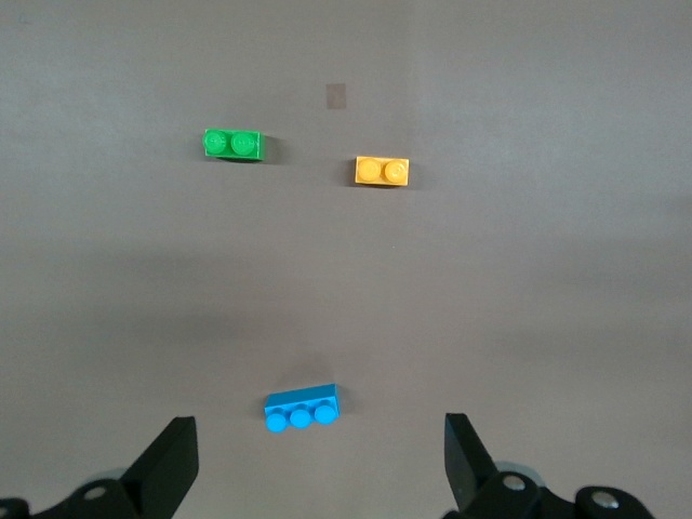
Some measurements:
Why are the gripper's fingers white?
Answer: They're black, not white.
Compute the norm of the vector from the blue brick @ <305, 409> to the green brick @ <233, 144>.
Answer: 34.3 cm
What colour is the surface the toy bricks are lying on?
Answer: The surface is grey.
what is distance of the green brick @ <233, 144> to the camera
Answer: 47.7 cm
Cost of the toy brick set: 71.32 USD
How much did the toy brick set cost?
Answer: The toy brick set cost 71.32 USD.
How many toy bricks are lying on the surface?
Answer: Three toy bricks.
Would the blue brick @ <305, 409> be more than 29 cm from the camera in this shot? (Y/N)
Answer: Y
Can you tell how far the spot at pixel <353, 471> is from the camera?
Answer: 60.8 cm
